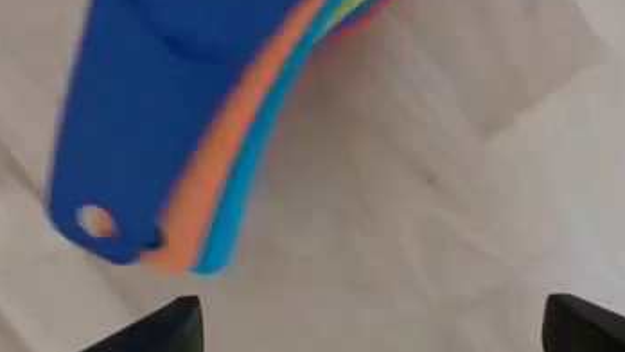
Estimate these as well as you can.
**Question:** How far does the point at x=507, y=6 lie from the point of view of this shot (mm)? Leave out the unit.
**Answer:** 191

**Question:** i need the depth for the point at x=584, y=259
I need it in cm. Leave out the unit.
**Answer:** 19.9

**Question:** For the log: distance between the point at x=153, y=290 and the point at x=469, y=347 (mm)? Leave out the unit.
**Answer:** 118

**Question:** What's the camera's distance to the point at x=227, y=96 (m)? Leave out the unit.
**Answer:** 0.129

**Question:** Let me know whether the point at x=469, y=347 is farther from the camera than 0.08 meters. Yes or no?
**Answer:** yes

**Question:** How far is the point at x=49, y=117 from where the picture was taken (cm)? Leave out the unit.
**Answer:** 20.9

